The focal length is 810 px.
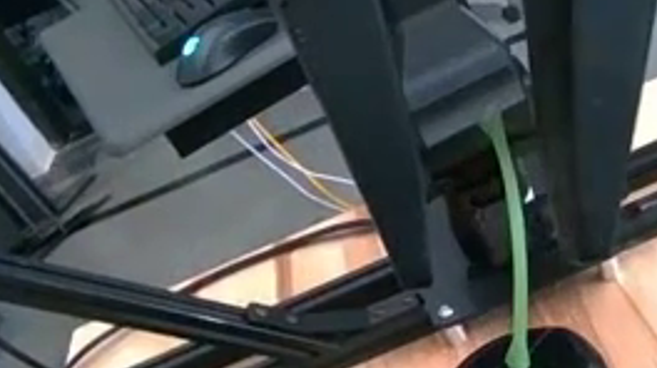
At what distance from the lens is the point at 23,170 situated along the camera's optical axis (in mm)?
3320

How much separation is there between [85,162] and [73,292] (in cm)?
318.3

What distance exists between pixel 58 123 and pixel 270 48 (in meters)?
2.852

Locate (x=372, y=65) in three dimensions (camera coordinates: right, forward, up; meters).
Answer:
(0.006, 0.105, 0.015)

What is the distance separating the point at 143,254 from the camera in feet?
9.188

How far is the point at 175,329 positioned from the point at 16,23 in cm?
330.2

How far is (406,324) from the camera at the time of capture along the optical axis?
51.3 centimetres

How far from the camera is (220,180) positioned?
3030mm

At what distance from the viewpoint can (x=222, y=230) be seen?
2714 millimetres

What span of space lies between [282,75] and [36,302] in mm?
503

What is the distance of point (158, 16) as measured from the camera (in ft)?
3.633

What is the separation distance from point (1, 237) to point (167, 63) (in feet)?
7.481

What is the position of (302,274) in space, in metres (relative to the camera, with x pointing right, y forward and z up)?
(-0.018, 0.632, -0.071)

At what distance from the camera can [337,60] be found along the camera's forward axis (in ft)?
0.346

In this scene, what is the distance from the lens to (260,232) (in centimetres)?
259.6

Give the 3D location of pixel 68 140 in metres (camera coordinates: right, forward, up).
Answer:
(-1.052, 3.613, 0.165)

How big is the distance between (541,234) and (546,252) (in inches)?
0.55

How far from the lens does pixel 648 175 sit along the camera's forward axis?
21.27 inches
